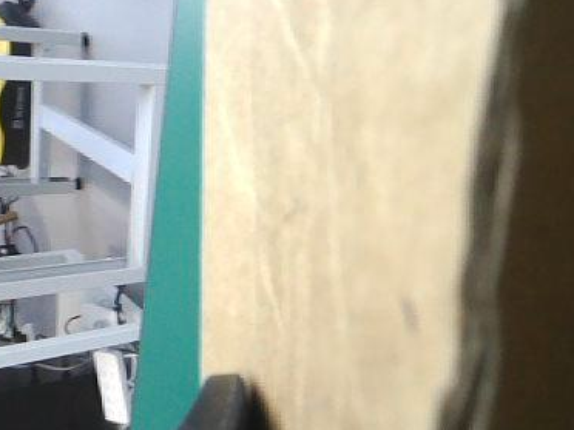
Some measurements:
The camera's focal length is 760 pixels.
The z-distance from the camera to the point at (156, 332) is 54.9 centimetres.
The actual distance between the point at (178, 346) and the point at (162, 264) is close to 5.8 centimetres.
The z-distance from the camera to the point at (238, 376) is 11.2 centimetres.
Of the two, the point at (31, 401) and the point at (162, 264), the one nearest the camera is the point at (162, 264).
Measured point to point, the point at (156, 332) and the point at (238, 376) are 45.0 centimetres apart.
The distance between the lens and the point at (178, 346) is 52.0 centimetres.
